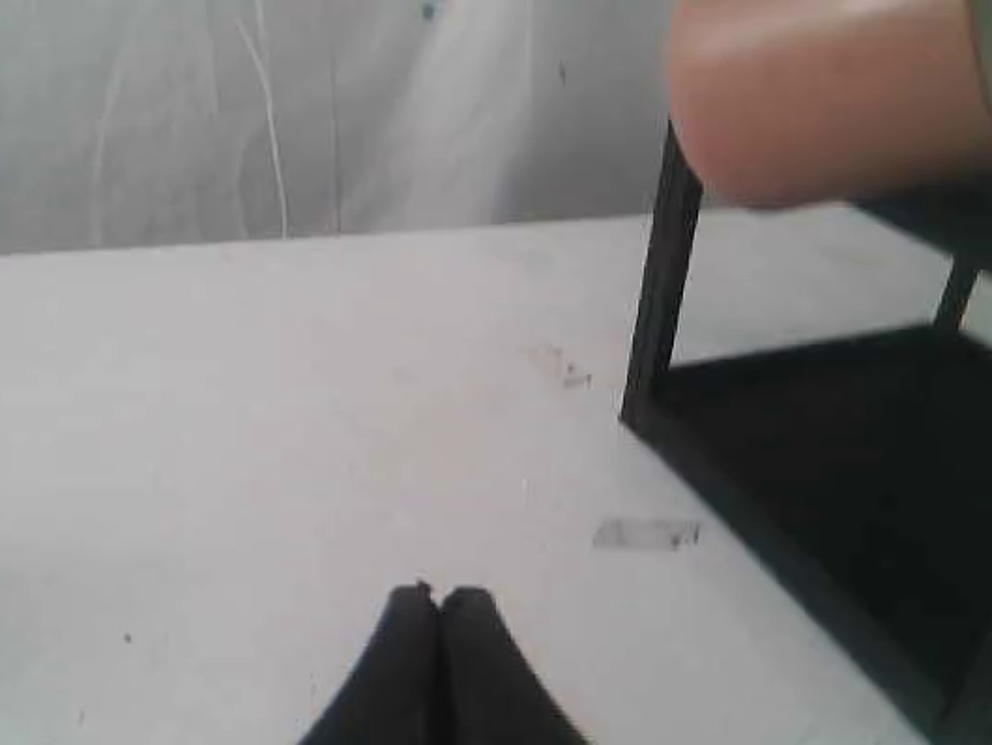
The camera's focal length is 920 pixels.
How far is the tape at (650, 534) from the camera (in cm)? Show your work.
Actual size ≈ 4.7 cm
Opposite edges: (596, 533), (700, 533)
Size in pixels = 700 − 596 = 104 px
Depth = focal length × actual size ÷ size in pixels = 920 × 4.7 ÷ 104 = 41.6 cm
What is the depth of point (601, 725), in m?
0.32
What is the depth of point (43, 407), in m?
0.50
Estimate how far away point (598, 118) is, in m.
0.79
